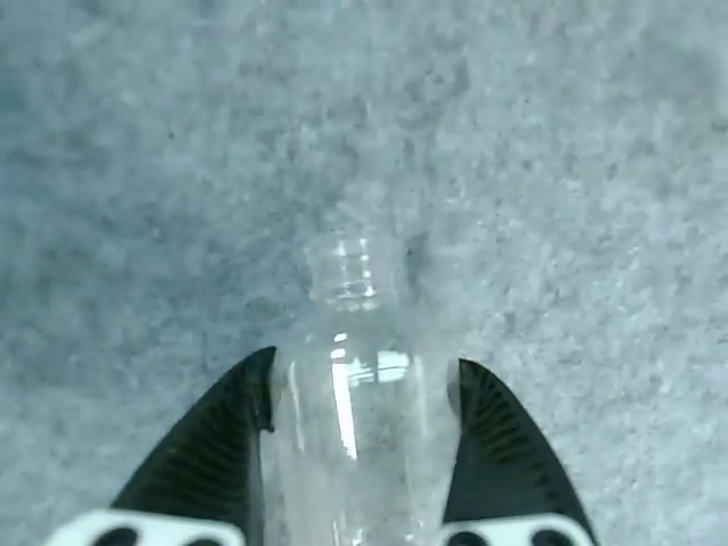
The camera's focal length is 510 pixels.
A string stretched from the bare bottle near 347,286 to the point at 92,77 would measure 6.7 centimetres.
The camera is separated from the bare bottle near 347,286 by 12.0 centimetres.
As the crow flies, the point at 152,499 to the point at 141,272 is 5.2 centimetres.
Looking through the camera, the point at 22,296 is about 10.9 centimetres away.
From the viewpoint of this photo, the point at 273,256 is 11.8 centimetres away.
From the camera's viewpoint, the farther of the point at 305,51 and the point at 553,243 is the point at 553,243.
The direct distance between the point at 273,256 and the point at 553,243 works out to 7.1 centimetres.
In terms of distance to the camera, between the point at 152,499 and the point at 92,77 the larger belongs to the point at 92,77.
